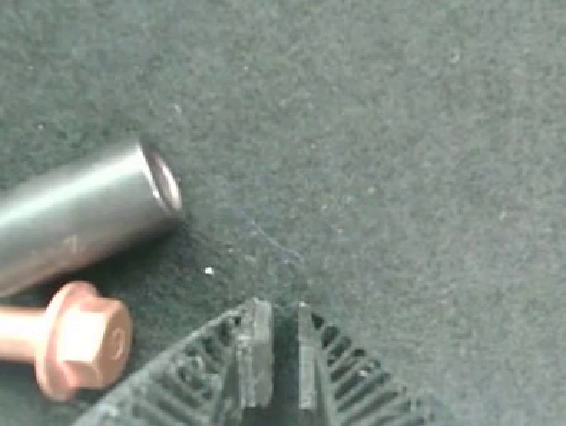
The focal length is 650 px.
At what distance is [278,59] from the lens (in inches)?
5.45

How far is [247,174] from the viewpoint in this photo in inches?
5.48

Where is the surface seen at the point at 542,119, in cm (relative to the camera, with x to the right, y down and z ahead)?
(5.4, -2.0, 13.6)

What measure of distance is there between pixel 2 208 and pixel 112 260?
25 mm

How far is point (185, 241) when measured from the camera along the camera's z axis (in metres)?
0.140

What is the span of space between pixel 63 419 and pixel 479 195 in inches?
3.85

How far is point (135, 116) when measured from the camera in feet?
0.454

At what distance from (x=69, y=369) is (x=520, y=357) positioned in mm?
92

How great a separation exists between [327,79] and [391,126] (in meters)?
0.017

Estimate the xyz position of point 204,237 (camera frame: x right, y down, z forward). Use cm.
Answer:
(-1.7, 0.5, 14.0)

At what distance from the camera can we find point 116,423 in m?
0.096

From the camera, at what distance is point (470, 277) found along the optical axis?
13.7 centimetres

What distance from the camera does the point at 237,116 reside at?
0.456 feet

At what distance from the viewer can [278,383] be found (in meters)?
0.133

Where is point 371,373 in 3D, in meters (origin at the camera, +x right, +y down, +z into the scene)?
(0.015, 0.027, 0.109)

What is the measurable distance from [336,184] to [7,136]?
0.070 m

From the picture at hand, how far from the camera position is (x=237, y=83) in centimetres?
13.9
